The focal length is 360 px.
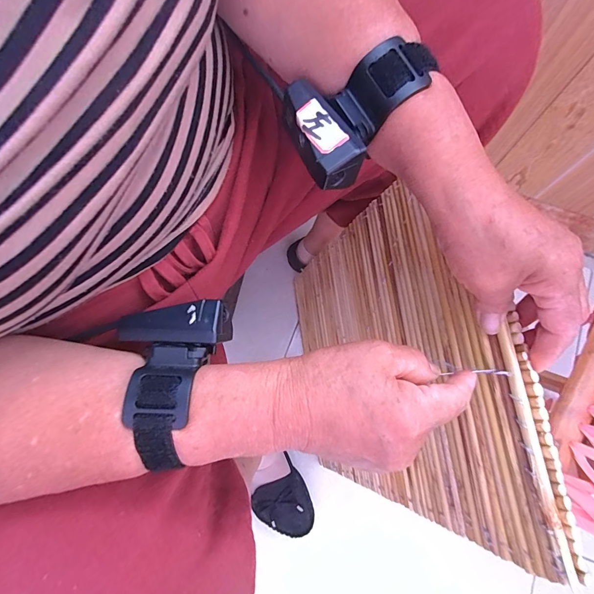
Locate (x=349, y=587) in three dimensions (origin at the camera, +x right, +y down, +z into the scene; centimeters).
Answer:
(8.5, 47.0, 58.2)

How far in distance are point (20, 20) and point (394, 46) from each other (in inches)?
7.14

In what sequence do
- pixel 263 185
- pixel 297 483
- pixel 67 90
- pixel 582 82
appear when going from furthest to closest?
pixel 297 483
pixel 582 82
pixel 263 185
pixel 67 90

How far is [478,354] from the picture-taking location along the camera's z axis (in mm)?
266

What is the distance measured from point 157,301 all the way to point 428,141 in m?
0.218

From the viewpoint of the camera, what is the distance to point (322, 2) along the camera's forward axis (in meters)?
0.213

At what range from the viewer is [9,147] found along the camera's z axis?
0.453 ft

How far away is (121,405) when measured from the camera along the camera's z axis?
20.4 centimetres

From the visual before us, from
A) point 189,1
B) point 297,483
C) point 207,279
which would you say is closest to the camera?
point 189,1

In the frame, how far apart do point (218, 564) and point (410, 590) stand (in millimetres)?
519

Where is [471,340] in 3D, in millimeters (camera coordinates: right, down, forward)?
(133, 33, 273)

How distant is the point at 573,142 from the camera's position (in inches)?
18.81

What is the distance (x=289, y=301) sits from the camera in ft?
2.204

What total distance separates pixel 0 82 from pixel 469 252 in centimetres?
23.2

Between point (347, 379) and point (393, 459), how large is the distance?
1.95 inches

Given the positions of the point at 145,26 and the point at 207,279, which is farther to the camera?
the point at 207,279

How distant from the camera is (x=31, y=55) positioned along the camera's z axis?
5.58 inches

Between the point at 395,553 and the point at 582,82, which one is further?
the point at 395,553

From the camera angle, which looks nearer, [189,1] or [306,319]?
[189,1]

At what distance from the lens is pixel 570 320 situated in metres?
0.209

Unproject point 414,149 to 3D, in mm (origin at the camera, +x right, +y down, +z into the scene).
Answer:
(70, -88, 213)

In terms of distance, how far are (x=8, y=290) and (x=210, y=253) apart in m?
0.140

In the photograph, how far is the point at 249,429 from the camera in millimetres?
207
